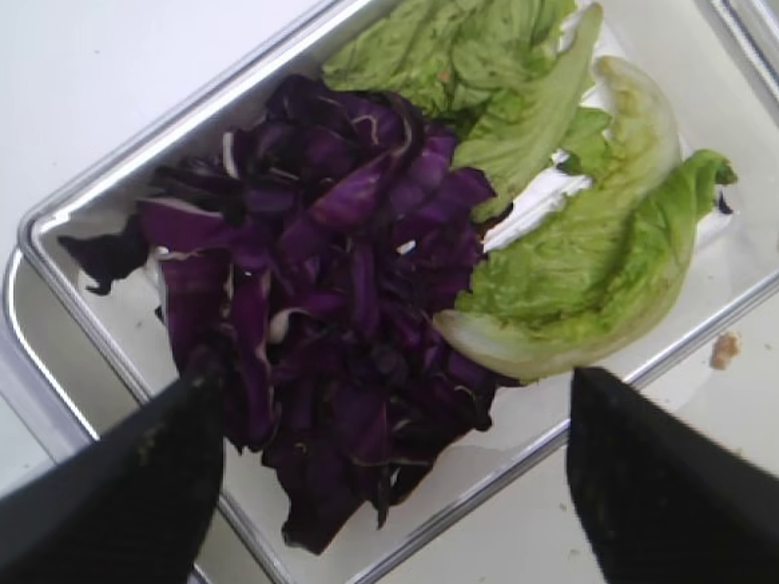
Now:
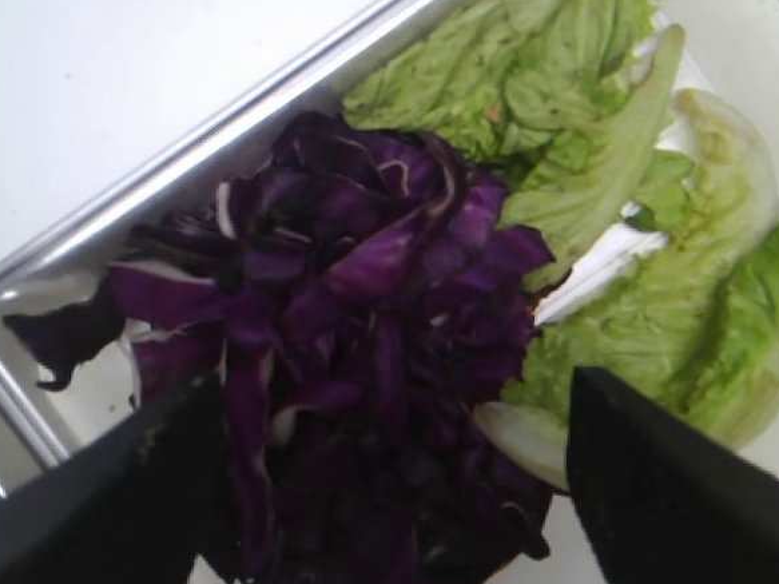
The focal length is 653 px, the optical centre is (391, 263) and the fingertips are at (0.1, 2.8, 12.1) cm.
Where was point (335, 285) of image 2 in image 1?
[319, 216]
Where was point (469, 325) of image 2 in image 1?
[430, 252]
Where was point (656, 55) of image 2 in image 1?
[579, 28]
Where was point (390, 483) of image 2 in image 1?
[364, 369]
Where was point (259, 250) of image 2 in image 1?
[258, 188]
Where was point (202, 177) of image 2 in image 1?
[211, 128]
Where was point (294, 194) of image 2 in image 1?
[285, 141]
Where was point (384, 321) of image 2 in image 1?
[359, 245]
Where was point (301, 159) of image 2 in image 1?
[289, 114]
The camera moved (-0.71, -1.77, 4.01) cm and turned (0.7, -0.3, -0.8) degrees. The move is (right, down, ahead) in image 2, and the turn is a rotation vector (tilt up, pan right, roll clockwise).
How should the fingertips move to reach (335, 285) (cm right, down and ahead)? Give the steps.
Same point in image 1: (319, 216)
Lens distortion: small
Corrected for the turn = (319, 216) rotated by (-0.7, 0.3, 0.8) degrees = (323, 223)
Disparity in y = 223 - 285 = -62 px
Pixels from centre = 223 - 263 = -40 px
Depth = (focal length * move down - pixels from centre * move ahead) / disparity = (653 * (-1.77) - (-40) * 4.01) / (-62) = (-1155.81 - (-160.4)) / (-62) = -995.41 / (-62) = 16.1 cm
Right of the camera = (x - centre x) * depth / focal length = (335 - 391) * 16.1 / 653 = -1.4 cm
Down from the camera = (y - centre y) * depth / focal length = (285 - 263) * 16.1 / 653 = 0.5 cm
From the fingertips = (right, down, depth) - fingertips = (-1.4, 0.5, 16.1) - (0.1, 2.8, 12.1) = (-1.5, -2.3, 4.0) cm
Would closing now pinch that exact spot? no
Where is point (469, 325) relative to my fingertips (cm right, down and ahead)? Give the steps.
Same point in image 1: (430, 252)
Lens distortion: small
Corrected for the turn = (430, 252) rotated by (-0.7, 0.3, 0.8) degrees = (434, 261)
Disparity in y = 261 - 325 = -64 px
Pixels from centre = 261 - 263 = -2 px
Depth = (focal length * move down - pixels from centre * move ahead) / disparity = (653 * (-1.77) - (-2) * 4.01) / (-64) = (-1155.81 - (-8.02)) / (-64) = -1147.79 / (-64) = 17.9 cm
Right of the camera = (x - centre x) * depth / focal length = (469 - 391) * 17.9 / 653 = 2.1 cm
Down from the camera = (y - centre y) * depth / focal length = (325 - 263) * 17.9 / 653 = 1.7 cm
From the fingertips = (right, down, depth) - fingertips = (2.1, 1.7, 17.9) - (0.1, 2.8, 12.1) = (2.0, -1.1, 5.8) cm
Would closing now pinch that exact spot? no
